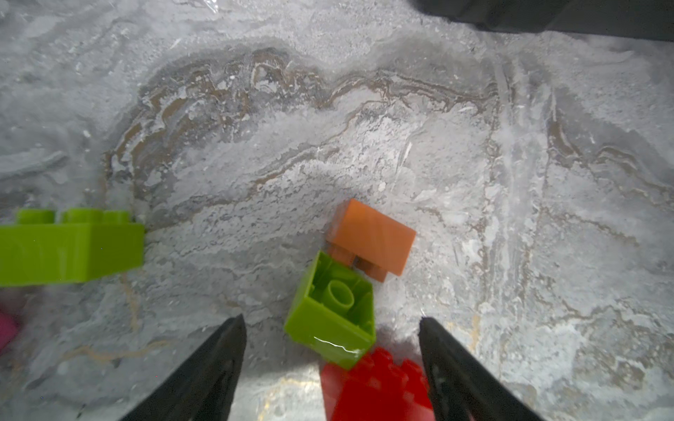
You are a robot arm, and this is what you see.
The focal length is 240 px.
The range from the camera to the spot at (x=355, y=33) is 140 mm.
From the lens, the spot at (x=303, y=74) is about 133 mm away.
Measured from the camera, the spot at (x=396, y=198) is 133 mm away.
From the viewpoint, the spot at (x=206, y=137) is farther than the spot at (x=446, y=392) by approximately 41 mm.
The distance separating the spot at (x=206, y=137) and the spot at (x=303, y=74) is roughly 61 mm.
